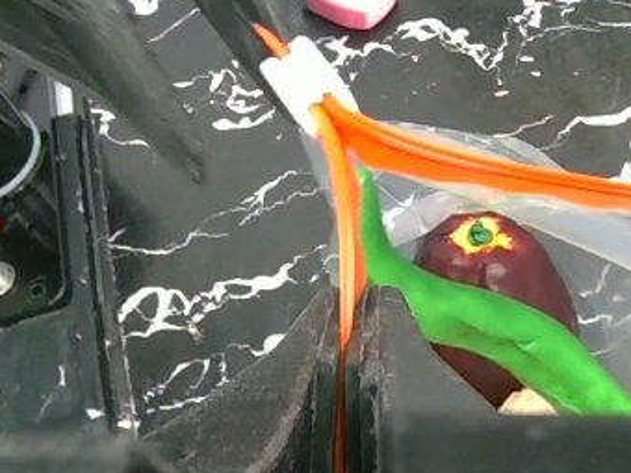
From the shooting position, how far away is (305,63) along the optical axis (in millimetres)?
157

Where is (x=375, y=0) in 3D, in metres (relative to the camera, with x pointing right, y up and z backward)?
(0.036, 0.139, -0.468)

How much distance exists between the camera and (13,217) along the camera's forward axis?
454 mm

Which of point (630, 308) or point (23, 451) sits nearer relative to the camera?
point (23, 451)

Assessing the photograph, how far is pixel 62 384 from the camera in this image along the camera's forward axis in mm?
412

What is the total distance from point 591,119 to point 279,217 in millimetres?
177

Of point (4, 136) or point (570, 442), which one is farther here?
point (4, 136)

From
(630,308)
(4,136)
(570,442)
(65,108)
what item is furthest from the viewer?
(65,108)

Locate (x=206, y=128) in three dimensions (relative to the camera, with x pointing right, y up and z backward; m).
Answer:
(-0.061, 0.062, -0.467)

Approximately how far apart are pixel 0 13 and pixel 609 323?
299mm

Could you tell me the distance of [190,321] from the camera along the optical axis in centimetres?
41.3

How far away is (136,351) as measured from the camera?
411mm

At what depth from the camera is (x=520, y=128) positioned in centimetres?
43.0

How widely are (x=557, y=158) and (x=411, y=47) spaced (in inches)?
4.44

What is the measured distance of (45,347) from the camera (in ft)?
1.387

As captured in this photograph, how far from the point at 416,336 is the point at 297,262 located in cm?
30.6

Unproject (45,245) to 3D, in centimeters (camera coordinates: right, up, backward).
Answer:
(-14.2, -0.4, -44.3)

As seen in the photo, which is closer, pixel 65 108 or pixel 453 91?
pixel 453 91

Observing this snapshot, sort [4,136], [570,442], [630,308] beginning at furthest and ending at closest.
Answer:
[4,136]
[630,308]
[570,442]

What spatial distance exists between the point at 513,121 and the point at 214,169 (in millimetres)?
167

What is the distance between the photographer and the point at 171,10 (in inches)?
20.28

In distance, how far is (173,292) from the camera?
0.422 m

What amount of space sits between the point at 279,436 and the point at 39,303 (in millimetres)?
375
